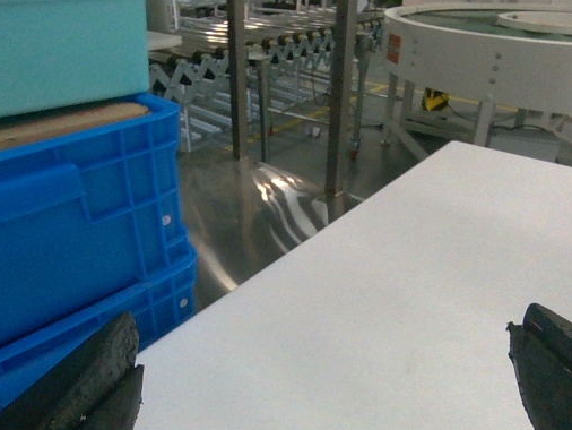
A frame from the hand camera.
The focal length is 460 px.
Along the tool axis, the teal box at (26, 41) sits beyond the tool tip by 32.4 cm.
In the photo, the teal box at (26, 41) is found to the left of the gripper.
